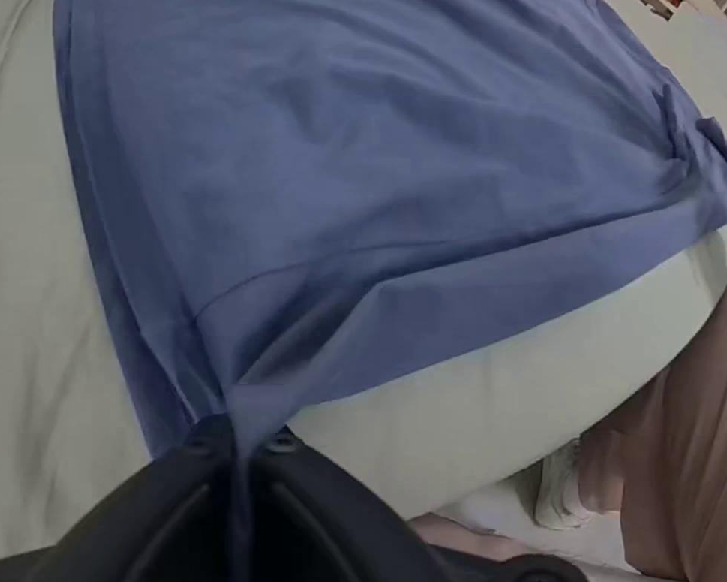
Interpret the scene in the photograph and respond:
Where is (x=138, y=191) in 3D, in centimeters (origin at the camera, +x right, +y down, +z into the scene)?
(-9.0, -4.0, 15.2)

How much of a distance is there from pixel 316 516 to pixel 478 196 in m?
0.18

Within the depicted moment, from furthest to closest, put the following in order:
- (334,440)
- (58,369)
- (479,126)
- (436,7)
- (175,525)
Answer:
(436,7) → (479,126) → (334,440) → (58,369) → (175,525)

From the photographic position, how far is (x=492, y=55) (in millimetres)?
268

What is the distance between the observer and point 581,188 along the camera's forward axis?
9.76 inches

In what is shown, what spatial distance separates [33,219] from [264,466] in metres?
0.14

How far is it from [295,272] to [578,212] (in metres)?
0.18

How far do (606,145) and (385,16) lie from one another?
182mm

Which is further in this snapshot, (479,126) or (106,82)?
(479,126)

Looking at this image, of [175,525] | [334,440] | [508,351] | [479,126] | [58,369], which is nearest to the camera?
[175,525]

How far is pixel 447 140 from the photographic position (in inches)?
8.72

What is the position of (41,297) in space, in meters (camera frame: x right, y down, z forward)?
(-0.117, 0.005, 0.126)

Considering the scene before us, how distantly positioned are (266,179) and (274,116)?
0.04 meters

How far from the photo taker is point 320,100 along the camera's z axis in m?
0.20

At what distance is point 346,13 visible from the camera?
9.10 inches

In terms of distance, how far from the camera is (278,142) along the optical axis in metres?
0.18

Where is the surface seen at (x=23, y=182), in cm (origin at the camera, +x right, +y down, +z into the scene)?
(-14.3, -4.5, 13.6)

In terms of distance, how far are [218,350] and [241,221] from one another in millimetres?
53

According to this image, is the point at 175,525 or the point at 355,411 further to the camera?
the point at 355,411

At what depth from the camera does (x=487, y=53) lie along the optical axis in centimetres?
26.7

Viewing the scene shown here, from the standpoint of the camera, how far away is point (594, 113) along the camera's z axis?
288 millimetres

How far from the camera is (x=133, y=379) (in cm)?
13.1

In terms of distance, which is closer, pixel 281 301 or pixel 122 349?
pixel 122 349
